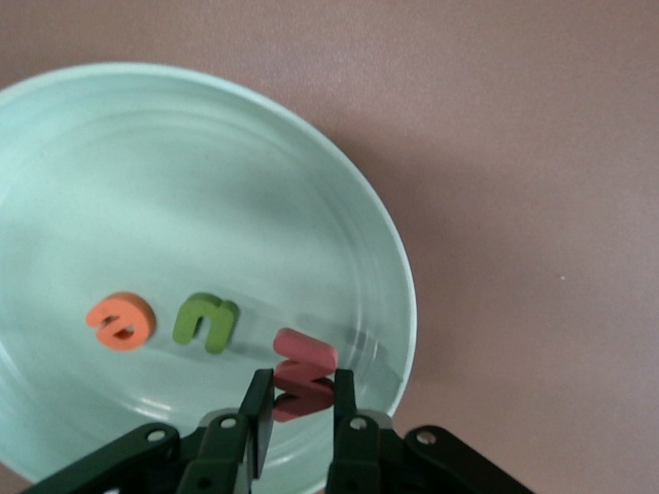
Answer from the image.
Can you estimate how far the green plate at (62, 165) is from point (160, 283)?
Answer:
6.0 centimetres
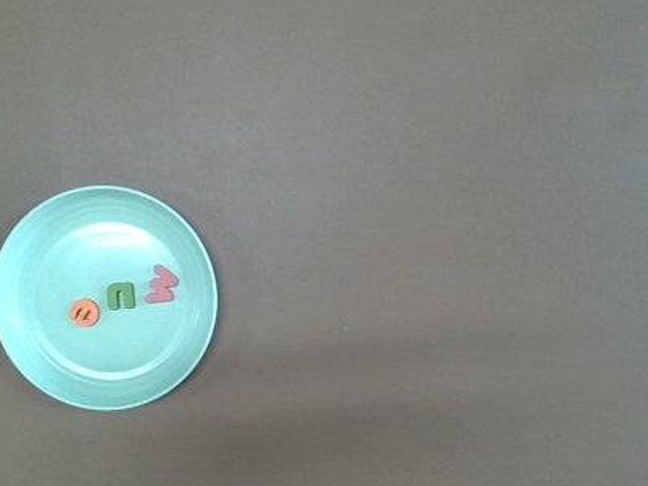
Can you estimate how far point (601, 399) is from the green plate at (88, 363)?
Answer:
47.9 centimetres
